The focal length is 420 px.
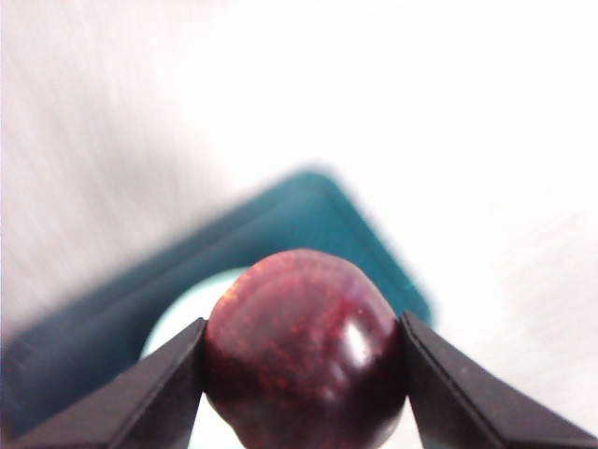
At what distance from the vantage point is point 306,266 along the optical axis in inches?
4.31

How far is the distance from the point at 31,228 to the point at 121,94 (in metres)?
0.12

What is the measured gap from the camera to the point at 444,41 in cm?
39.9

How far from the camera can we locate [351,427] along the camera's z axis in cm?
9.4

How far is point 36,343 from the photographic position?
0.25 meters

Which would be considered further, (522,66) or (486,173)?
(522,66)

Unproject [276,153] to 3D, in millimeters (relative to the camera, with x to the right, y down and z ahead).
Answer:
(-23, -55, 328)

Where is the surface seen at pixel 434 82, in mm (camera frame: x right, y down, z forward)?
(115, -128, 382)

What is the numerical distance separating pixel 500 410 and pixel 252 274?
0.06 m

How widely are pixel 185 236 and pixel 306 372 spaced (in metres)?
0.22

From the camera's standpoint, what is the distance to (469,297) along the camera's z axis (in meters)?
0.32

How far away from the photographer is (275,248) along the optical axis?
302mm

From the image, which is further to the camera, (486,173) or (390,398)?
(486,173)

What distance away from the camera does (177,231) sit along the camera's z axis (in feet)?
0.96

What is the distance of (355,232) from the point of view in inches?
12.54

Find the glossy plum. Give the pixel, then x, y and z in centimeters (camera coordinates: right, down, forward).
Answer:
(306, 349), at (0.0, 2.7, 9.3)

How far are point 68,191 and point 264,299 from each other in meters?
0.24

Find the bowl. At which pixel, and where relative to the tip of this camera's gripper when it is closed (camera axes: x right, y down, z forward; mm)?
(188,310), offset (-71, 21, 128)
